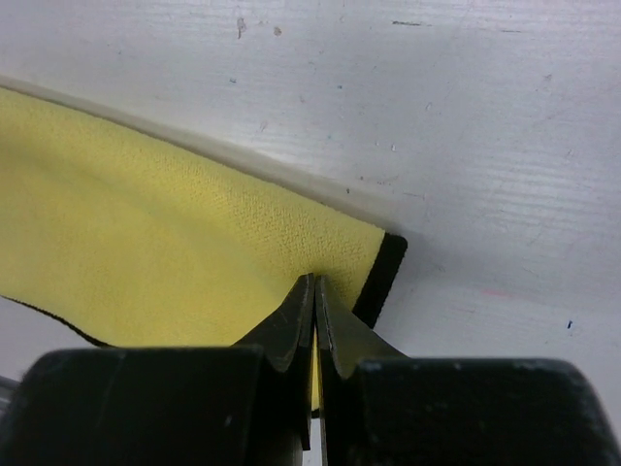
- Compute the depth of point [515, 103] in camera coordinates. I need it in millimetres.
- 135 mm
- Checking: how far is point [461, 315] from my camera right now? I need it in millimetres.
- 177 mm
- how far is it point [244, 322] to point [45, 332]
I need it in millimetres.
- 171 mm
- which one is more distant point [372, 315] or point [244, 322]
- Point [244, 322]
